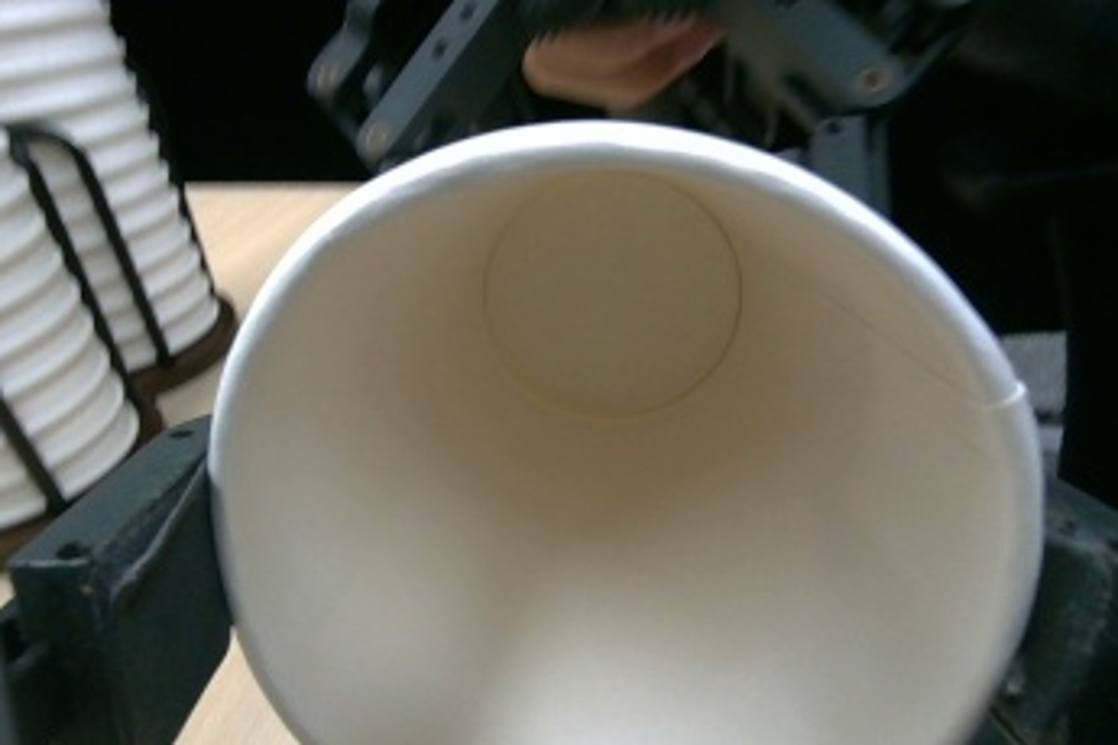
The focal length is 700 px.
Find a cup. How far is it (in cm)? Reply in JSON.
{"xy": [620, 487], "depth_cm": 11.8}
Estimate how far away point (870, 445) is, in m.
0.08
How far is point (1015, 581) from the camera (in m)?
0.06
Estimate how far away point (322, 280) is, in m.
0.07
